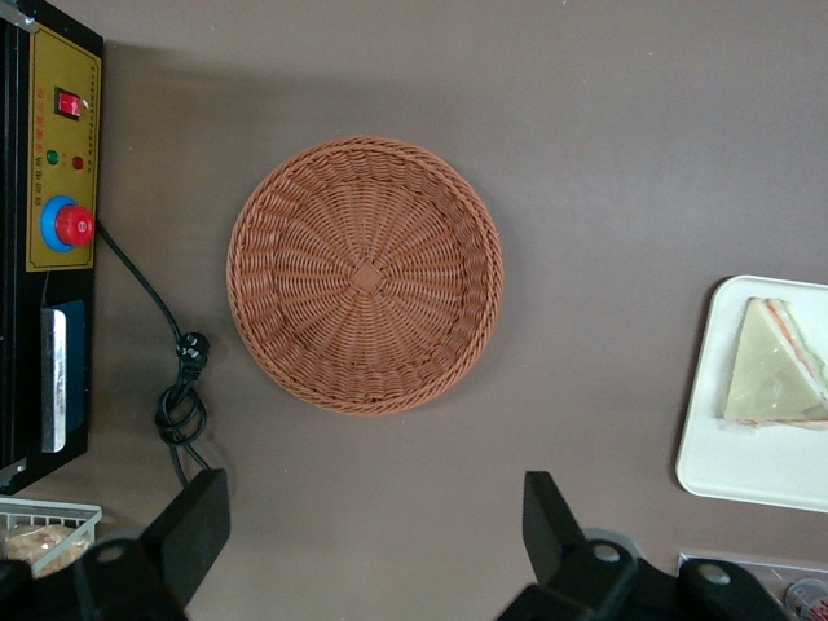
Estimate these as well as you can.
Prompt: Going 900 mm along the direction the fingers point: short of the round reddish-brown wicker basket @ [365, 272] still? Answer in JSON.
Response: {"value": false}

Prompt: Sideways and up-down adjustment to point the claw at the round reddish-brown wicker basket? I need it in mm. Answer in JSON. Use signs: + is right and up.
Response: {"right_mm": -44, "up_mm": 35}

